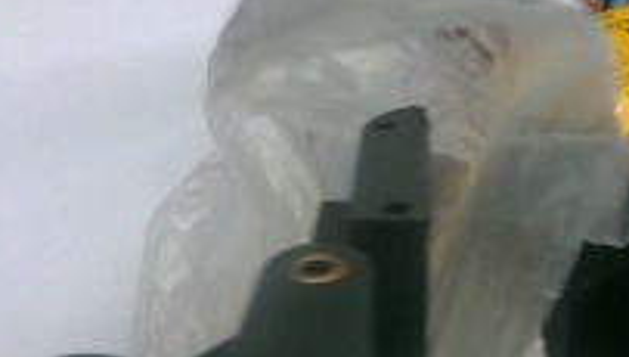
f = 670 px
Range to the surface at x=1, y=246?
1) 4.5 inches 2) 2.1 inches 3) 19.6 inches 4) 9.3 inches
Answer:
4) 9.3 inches
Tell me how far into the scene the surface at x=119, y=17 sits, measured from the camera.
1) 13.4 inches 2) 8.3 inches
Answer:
1) 13.4 inches
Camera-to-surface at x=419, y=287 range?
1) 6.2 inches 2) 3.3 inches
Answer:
2) 3.3 inches
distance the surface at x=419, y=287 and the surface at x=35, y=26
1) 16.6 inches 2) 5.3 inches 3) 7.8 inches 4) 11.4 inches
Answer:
4) 11.4 inches
